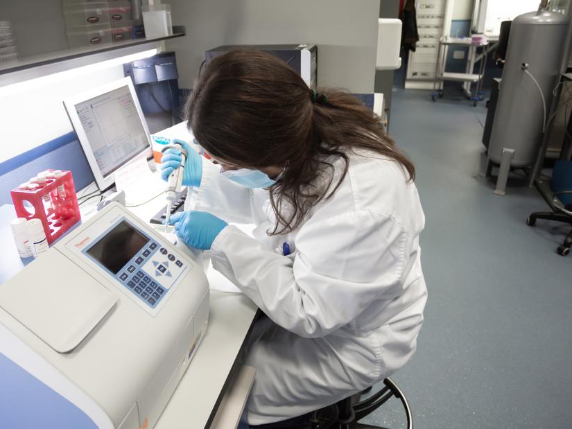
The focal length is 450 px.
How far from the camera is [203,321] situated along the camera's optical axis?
99 centimetres

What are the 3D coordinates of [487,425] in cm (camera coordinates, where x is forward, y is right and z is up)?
(169, 72, -77)

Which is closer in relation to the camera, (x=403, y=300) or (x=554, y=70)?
(x=403, y=300)

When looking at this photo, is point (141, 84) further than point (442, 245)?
No

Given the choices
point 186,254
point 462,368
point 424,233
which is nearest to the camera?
point 186,254

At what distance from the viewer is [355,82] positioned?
8.33ft

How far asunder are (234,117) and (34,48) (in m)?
1.05

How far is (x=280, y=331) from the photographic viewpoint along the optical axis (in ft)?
4.13

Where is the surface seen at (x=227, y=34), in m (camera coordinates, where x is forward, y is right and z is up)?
(2.45, -0.33, 0.99)

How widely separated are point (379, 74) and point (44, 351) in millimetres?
3809

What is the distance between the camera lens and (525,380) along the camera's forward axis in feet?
6.22

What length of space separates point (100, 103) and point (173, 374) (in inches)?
40.8

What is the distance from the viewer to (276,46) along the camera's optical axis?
7.64ft

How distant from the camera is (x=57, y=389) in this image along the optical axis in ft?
2.13

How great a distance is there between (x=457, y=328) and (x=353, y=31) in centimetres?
157

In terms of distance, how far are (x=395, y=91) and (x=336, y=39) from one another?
4.78 m

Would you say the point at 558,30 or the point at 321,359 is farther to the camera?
the point at 558,30

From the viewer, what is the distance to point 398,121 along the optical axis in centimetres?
537

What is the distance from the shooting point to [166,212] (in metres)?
1.48

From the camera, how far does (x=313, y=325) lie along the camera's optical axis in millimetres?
994

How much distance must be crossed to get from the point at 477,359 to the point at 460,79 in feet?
17.0

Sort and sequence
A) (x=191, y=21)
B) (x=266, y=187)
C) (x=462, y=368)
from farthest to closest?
1. (x=191, y=21)
2. (x=462, y=368)
3. (x=266, y=187)

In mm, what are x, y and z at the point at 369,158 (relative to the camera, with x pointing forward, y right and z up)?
(1076, 193, 132)
